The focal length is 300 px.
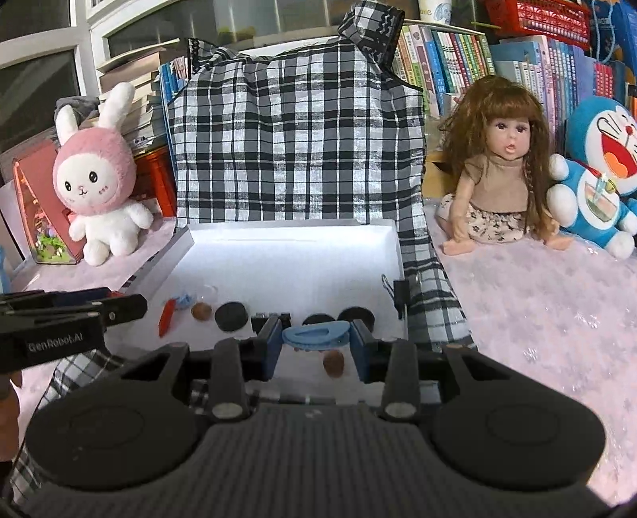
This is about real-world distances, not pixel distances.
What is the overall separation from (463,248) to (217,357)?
0.346 m

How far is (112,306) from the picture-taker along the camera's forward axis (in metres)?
0.157

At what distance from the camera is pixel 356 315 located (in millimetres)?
270

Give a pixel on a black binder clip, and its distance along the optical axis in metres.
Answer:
(400, 297), 0.256 metres

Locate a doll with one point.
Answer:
(498, 171)

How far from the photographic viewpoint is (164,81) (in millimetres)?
401

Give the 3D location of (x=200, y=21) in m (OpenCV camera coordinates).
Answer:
(-0.313, -0.632, 0.577)

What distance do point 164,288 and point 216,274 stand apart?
0.075 meters

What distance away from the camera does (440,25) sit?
35.6 cm

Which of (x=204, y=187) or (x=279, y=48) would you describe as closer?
(x=204, y=187)

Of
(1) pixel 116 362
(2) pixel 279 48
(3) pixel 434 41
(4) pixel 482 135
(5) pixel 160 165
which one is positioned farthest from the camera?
(2) pixel 279 48

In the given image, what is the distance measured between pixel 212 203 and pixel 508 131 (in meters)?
0.444

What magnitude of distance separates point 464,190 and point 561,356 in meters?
0.250

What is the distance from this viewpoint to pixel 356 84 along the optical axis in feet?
1.218

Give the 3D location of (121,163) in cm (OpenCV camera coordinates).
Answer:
(-30.8, -14.3, 38.3)

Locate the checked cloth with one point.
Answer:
[295, 140]

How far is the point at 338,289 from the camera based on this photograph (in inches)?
12.51

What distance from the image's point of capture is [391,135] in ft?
1.267

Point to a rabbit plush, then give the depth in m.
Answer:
[100,179], 0.368 m

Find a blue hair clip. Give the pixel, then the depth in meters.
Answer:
(317, 335), 0.134 meters

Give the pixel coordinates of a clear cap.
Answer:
(209, 293)

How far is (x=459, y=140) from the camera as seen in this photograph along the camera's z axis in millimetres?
348

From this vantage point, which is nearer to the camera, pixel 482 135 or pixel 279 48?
pixel 482 135
